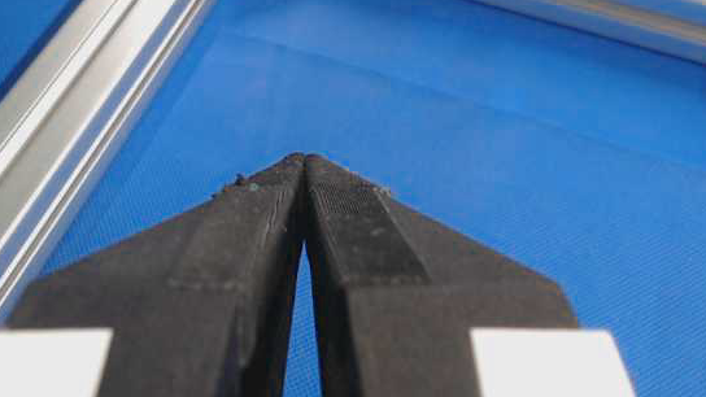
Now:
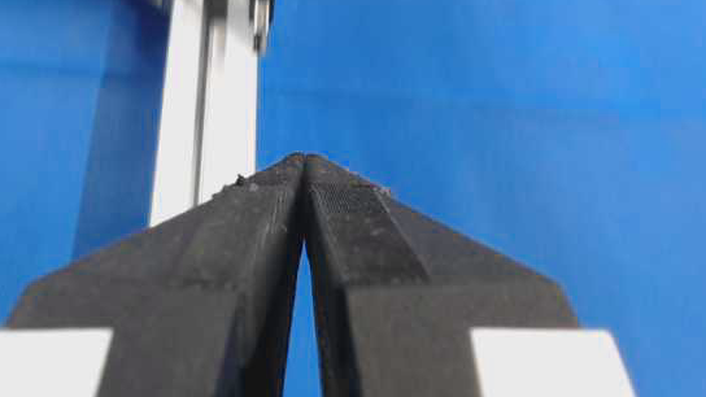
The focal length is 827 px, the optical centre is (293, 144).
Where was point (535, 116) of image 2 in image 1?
out of view
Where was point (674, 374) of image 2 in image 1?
out of view
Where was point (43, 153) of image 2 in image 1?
out of view
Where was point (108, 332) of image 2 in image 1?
on the gripper
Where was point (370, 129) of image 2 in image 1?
out of view
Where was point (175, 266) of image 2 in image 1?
on the gripper
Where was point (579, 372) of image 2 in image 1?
on the gripper
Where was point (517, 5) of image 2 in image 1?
out of view
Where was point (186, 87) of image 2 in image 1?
out of view
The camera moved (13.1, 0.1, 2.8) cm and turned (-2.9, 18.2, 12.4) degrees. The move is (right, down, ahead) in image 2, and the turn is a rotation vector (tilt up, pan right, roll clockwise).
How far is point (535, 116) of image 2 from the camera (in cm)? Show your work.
Match in image 1: out of view, so can't triangulate
Estimated depth ≈ 31.5 cm
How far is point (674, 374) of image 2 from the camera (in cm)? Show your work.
Match in image 1: out of view, so can't triangulate
Estimated depth ≈ 25.4 cm
